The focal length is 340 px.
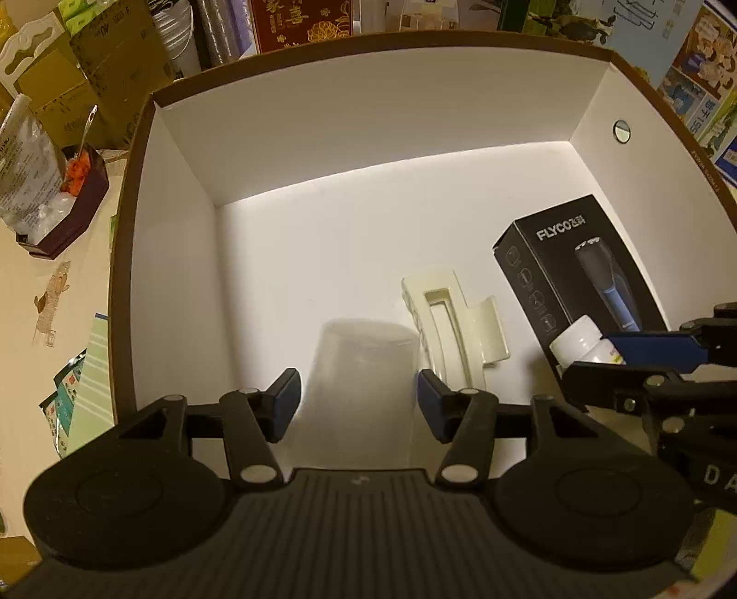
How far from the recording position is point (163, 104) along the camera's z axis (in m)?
0.148

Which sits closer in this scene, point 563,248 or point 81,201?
point 563,248

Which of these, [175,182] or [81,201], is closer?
[175,182]

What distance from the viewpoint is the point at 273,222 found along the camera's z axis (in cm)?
24.0

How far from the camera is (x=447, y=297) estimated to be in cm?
19.2

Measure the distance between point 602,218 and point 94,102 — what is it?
3.244 feet

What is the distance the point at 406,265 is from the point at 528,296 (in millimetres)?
83

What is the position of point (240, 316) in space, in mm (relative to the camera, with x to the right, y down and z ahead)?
(-79, 16, 215)

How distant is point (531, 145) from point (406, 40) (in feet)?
0.561

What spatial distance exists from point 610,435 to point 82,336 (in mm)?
723

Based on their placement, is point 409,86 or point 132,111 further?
point 132,111

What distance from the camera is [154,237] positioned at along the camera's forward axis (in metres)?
0.136

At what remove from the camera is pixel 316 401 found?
7.58 inches

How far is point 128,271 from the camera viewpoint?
0.358 ft

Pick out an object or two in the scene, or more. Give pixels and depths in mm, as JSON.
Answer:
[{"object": "white box", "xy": [193, 152], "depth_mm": 188}]

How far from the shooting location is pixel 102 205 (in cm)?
61.0

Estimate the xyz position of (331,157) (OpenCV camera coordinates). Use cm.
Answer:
(-2.1, -9.7, 23.4)

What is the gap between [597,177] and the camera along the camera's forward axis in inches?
9.91
